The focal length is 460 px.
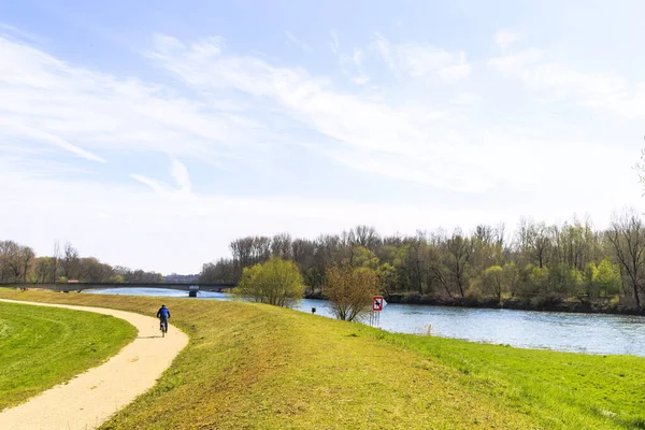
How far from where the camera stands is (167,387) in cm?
1616

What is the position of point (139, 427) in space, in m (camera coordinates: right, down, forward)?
(-4.70, 5.44, 11.72)

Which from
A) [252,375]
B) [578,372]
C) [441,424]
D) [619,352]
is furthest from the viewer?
[619,352]

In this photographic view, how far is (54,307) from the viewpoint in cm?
5103

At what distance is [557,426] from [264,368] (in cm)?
855

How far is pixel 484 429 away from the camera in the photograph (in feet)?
29.9

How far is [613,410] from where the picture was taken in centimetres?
1406

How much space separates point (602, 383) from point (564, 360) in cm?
576

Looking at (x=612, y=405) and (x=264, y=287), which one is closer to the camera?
(x=612, y=405)

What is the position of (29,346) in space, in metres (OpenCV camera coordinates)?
(-19.16, 8.61, 29.91)

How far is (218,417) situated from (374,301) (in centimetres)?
2879

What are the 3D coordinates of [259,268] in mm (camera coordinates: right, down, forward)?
(-7925, 6706, 57625)

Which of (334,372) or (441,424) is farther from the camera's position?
(334,372)

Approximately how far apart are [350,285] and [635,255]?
202ft

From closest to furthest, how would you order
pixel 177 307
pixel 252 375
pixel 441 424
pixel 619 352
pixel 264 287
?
pixel 441 424, pixel 252 375, pixel 619 352, pixel 177 307, pixel 264 287

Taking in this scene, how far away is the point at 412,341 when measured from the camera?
22.7 metres

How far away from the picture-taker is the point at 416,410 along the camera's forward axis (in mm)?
10023

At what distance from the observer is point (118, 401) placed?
14.9 m

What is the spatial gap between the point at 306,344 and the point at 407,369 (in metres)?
4.98

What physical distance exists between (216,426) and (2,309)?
52.4 m

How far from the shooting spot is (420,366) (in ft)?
48.7

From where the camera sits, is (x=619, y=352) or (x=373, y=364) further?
(x=619, y=352)

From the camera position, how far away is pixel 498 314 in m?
69.1
